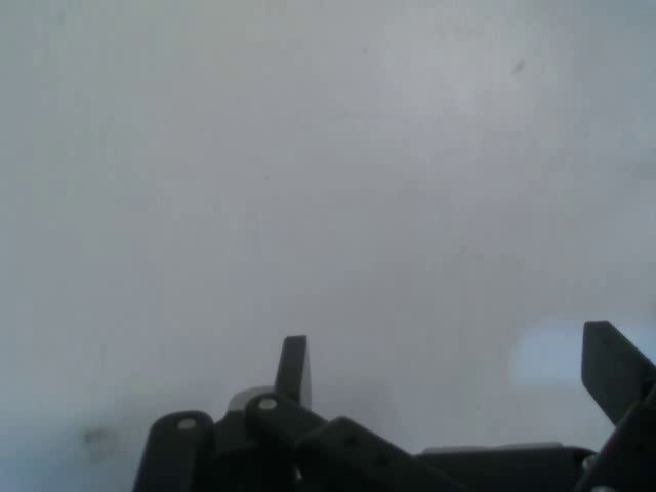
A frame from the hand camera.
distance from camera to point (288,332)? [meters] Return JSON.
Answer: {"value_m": 0.315}
